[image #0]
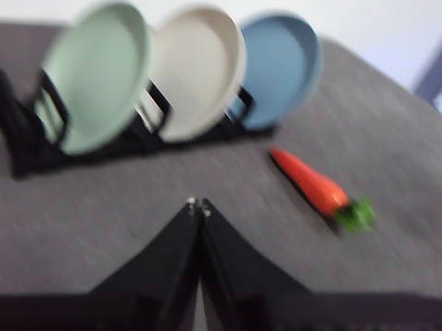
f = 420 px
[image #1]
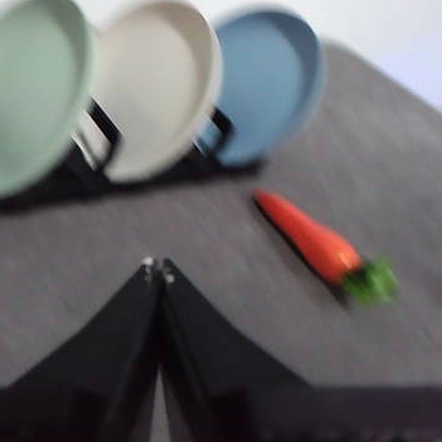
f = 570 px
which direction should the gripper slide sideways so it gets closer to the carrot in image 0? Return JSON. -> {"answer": "right"}
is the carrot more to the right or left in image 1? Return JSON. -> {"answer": "right"}
